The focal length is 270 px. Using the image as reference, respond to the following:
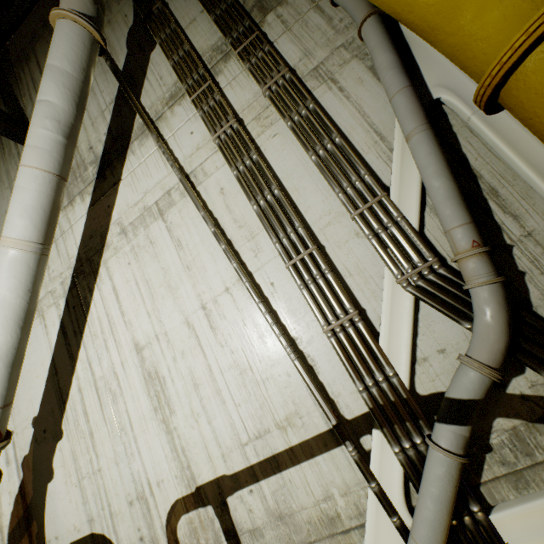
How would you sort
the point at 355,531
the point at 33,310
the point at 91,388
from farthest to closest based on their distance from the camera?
the point at 91,388, the point at 33,310, the point at 355,531

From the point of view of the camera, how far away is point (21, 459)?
4.58m

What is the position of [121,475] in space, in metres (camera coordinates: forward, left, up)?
(3.80, 2.11, -2.84)

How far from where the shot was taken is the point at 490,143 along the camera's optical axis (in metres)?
2.69

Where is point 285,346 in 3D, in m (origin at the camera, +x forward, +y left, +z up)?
(3.04, -0.15, -0.83)

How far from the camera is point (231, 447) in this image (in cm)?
327

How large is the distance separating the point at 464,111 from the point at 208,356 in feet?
13.0

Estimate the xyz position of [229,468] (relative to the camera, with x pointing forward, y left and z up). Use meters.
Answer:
(3.24, 0.50, -2.34)

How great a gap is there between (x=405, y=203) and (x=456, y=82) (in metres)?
1.34

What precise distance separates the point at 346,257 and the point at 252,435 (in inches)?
92.4

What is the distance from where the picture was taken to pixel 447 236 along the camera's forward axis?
8.17 feet

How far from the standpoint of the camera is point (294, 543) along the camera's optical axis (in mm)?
2875

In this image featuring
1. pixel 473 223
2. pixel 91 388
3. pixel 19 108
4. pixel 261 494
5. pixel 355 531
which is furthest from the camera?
pixel 19 108

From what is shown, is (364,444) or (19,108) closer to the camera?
(364,444)

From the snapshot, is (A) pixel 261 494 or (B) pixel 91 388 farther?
(B) pixel 91 388

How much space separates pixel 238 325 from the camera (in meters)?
3.45

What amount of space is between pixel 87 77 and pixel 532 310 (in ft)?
19.1

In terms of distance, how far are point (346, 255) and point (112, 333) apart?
145 inches

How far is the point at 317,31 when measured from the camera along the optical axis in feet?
11.8

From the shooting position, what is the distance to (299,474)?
2.95 meters

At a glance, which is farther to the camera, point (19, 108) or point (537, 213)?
point (19, 108)

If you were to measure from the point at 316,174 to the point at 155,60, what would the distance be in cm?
380

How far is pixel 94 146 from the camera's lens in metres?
4.98
